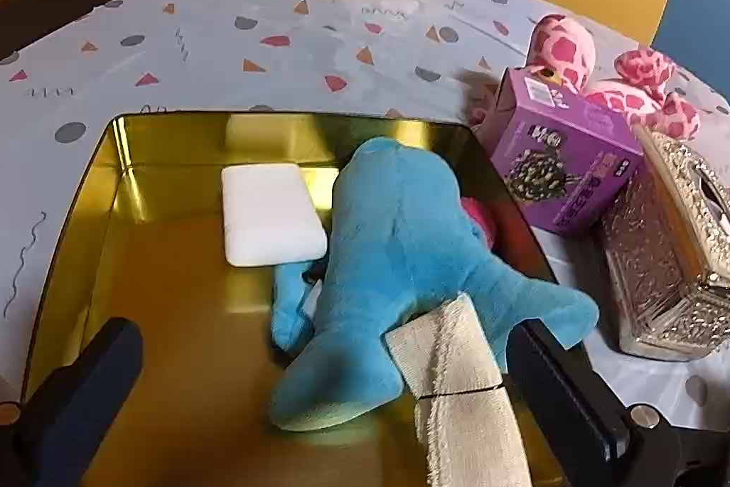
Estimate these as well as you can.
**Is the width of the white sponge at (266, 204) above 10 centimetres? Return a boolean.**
false

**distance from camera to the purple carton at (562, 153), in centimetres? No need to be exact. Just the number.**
28

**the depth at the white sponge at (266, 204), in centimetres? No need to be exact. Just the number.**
27

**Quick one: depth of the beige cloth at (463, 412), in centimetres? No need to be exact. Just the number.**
17

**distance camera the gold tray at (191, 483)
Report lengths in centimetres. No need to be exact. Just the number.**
17

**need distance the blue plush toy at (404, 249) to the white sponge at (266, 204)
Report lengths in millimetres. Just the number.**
93

